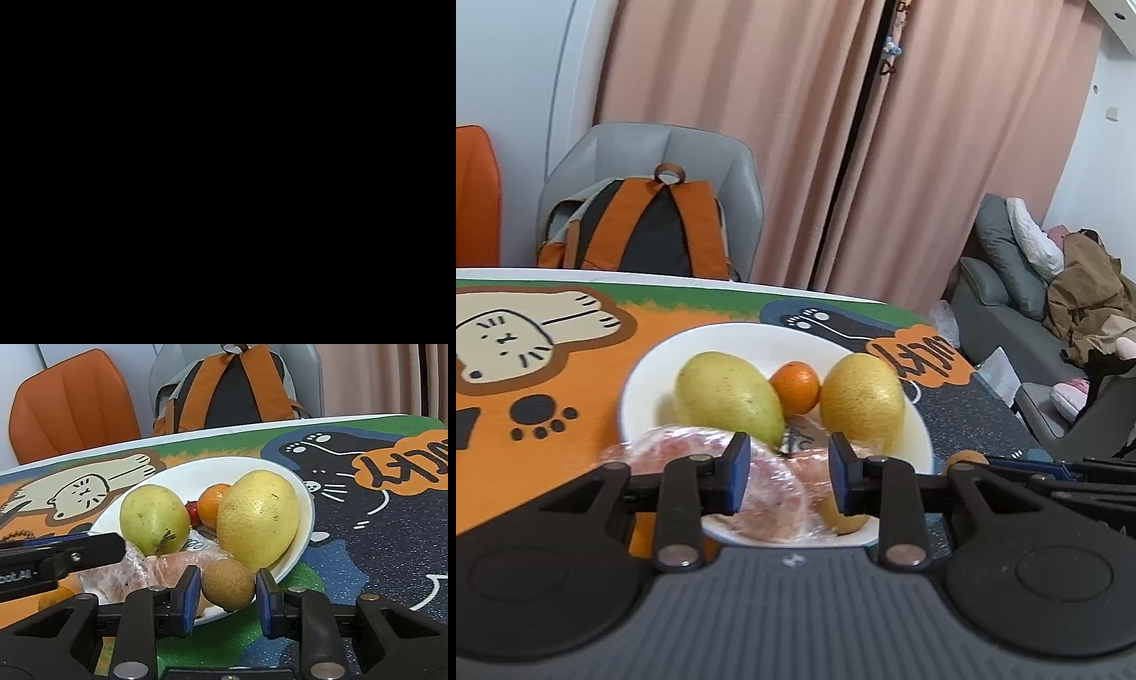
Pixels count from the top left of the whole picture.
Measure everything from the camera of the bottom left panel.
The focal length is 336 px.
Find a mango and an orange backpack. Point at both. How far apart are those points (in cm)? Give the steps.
Mango: at (153, 519), depth ~ 26.3 cm
Orange backpack: at (234, 395), depth ~ 72.2 cm
Offset across the image ~ 24.8 cm
Depth offset = 72.2 - 26.3 = 45.9 cm
Straight-line distance = sqrt(offset across the image**2 + depth offset**2) = sqrt(24.8**2 + 45.9**2) = 52.2 cm
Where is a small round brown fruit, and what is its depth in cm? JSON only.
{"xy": [227, 579], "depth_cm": 13.7}
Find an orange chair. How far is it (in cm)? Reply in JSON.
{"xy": [72, 404], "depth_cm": 107.2}
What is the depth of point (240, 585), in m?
0.136
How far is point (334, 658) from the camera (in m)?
0.061
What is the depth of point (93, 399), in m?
1.057
